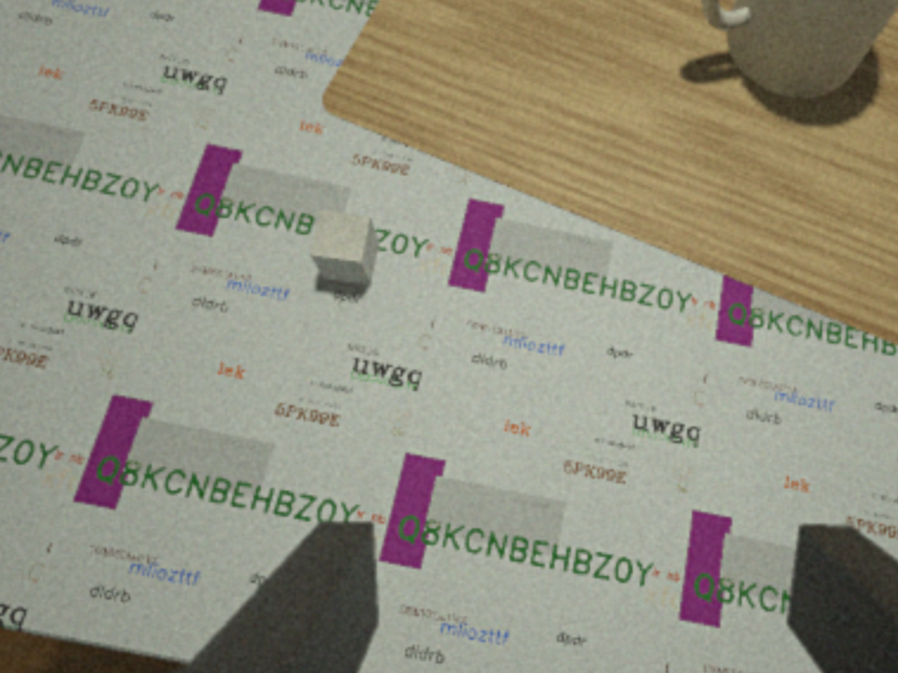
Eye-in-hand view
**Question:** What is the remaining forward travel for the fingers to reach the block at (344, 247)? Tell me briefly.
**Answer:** 0.263 m in the pointing direction.

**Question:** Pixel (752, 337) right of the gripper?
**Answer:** yep

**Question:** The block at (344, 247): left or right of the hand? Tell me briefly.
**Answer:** It's left for the block at (344, 247).

